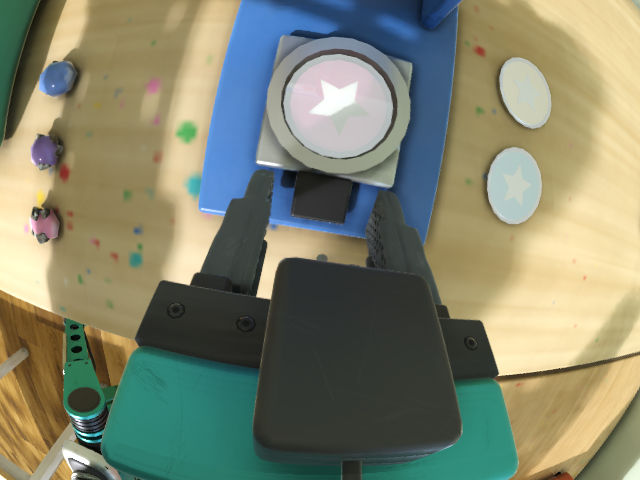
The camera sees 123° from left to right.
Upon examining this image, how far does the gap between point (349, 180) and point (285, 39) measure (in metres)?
0.093

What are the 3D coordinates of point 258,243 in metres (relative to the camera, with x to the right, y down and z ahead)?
(-0.022, 0.001, 0.105)

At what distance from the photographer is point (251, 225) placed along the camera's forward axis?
11.0cm

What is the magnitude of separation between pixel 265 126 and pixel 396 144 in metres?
0.073

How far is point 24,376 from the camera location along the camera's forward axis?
1.058m

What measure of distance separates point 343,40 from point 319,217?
0.102 m

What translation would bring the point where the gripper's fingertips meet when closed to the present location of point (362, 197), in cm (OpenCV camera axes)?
(2.5, -0.6, 2.3)

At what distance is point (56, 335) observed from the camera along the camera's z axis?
3.323ft

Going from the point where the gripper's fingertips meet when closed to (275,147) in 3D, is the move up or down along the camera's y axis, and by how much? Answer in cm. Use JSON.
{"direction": "up", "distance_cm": 3.1}

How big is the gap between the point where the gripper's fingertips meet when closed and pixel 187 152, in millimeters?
101

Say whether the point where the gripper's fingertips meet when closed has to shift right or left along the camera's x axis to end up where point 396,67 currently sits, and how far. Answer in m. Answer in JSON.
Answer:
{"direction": "right", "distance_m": 0.041}

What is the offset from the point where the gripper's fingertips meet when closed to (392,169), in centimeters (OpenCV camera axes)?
(4.1, -2.1, 1.0)

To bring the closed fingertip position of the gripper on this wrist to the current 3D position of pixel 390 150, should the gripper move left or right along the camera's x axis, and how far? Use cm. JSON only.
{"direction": "right", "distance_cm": 3.6}

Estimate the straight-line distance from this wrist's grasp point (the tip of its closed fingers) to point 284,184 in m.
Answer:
0.032

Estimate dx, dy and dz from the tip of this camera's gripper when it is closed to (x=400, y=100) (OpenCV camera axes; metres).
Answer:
(0.043, -0.056, -0.010)

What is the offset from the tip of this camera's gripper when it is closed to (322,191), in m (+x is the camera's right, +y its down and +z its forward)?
(0.000, -0.007, 0.010)

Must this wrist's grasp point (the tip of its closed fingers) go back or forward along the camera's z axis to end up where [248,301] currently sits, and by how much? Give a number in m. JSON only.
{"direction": "back", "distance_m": 0.085}

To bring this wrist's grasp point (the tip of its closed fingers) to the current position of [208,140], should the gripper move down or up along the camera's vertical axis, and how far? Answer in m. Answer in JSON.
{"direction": "up", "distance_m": 0.041}

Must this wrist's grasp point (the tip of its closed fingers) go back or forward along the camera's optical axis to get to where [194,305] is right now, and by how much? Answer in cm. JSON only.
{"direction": "back", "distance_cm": 8.9}

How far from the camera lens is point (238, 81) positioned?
159 mm
